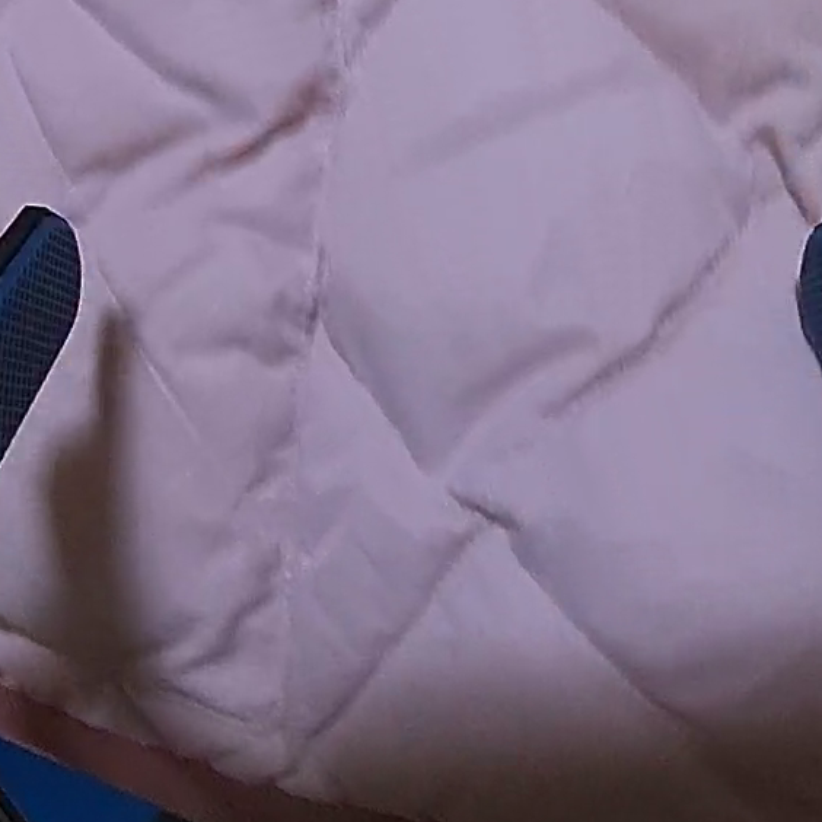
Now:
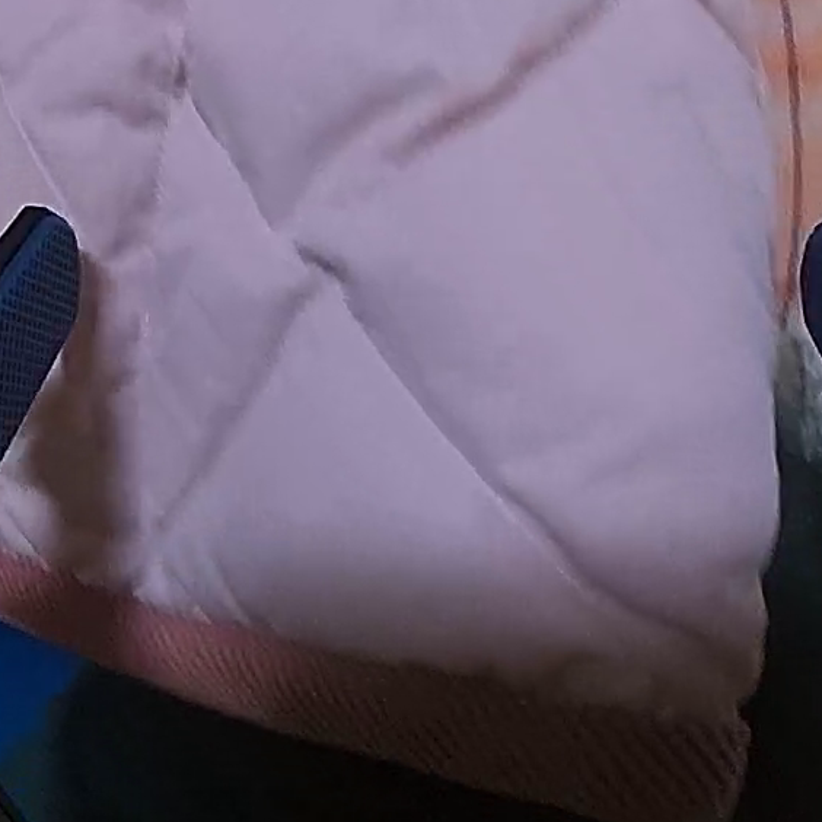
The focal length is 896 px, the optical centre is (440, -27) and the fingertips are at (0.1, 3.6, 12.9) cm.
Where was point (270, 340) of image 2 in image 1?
[430, 578]
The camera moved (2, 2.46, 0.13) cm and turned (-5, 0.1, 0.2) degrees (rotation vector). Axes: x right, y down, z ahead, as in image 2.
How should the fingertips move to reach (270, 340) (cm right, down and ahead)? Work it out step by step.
Same point in image 1: (430, 578)
Lens distortion: large, but it has little effect on this depth
Without the rotation = (430, 578) rotated by (5, -0.1, -0.2) degrees = (431, 470)
Shift in x = 431 - 270 = 161 px
Pixels from centre = 431 - 440 = -9 px
Depth = (focal length * move right - pixels from centre * move ahead) / shift = (896 * 2 - (-9) * 0.13) / 161 = (1792 - (-1.17)) / 161 = 1793.17 / 161 = 11.1 cm
Right of the camera ~ -2.3 cm
Down from the camera ~ 4.9 cm
Offset = (right, down, depth) - fingertips = (-2.3, 4.9, 11.1) - (0.1, 3.6, 12.9) = (-2.4, 1.3, -1.8) cm
Between the fingers? maybe
